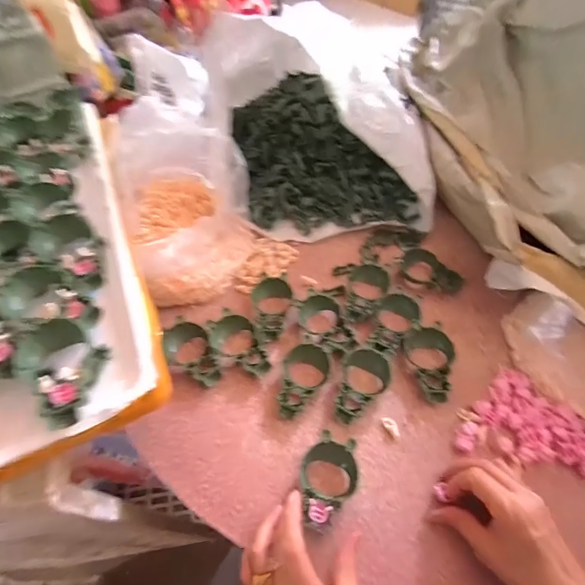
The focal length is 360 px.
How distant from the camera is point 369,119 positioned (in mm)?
550

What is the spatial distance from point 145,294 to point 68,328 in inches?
3.03

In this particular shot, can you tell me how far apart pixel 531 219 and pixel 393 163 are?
0.678 feet

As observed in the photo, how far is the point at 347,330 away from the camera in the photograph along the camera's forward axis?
0.474 metres

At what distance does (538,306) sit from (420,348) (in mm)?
164

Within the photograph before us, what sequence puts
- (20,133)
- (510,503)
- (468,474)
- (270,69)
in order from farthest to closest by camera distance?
(270,69), (20,133), (468,474), (510,503)

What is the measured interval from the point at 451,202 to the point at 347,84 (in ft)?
0.806

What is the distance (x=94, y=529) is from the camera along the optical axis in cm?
65.4

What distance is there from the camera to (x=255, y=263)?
1.844 ft

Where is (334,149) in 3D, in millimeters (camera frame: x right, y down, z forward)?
(74, -249, 648)

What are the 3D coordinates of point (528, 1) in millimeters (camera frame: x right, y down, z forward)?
(386, -475, 618)

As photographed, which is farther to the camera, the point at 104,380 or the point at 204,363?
the point at 204,363

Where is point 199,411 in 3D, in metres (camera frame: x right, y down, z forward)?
(-0.112, 0.144, 0.431)

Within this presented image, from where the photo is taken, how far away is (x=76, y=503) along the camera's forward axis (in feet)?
1.083

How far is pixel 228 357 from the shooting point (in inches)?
17.86

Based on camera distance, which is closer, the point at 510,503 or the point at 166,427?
the point at 510,503

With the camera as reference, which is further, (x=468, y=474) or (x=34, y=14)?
(x=34, y=14)

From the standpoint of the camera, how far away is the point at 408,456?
1.314ft

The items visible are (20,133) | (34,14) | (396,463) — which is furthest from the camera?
(34,14)

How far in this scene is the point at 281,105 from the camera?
2.257 ft

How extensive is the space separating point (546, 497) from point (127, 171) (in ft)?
2.029

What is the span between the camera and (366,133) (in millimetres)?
555

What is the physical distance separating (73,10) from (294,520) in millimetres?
2092
